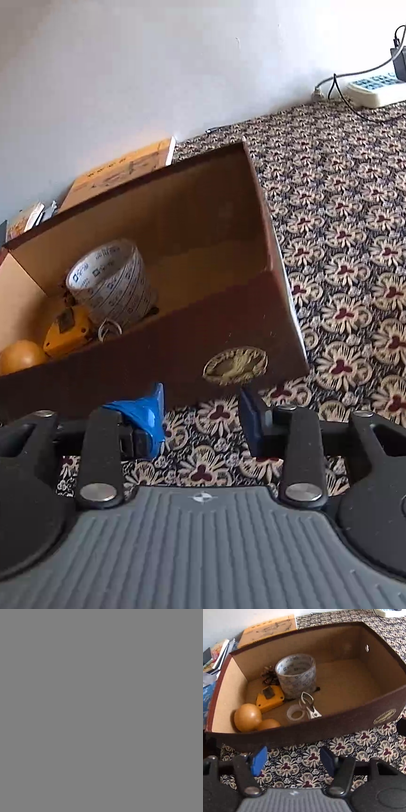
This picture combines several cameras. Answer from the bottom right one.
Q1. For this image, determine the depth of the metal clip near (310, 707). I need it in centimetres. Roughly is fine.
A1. About 25 cm.

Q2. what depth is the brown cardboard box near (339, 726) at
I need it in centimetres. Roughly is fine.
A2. Estimated at 19 cm.

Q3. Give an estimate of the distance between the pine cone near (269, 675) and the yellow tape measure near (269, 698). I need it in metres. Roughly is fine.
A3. ~0.06 m

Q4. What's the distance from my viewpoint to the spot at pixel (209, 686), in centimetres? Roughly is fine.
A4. It's 44 cm away.

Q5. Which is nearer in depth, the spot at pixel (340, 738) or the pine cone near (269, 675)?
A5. The spot at pixel (340, 738) is nearer the lens.

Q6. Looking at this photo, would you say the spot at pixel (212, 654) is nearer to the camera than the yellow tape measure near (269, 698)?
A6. No.

